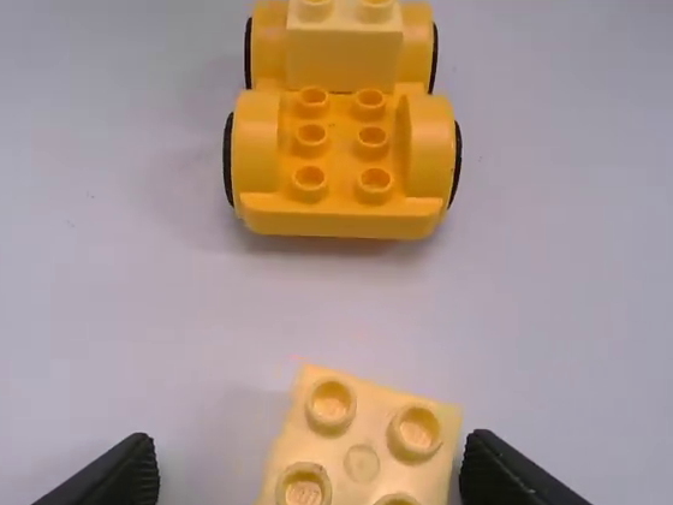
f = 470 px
Q: distance camera the loose pale-yellow block at pixel (361, 463)
Report lengths in cm. Round it.
A: Along the camera's viewing axis, the loose pale-yellow block at pixel (361, 463) is 8 centimetres out.
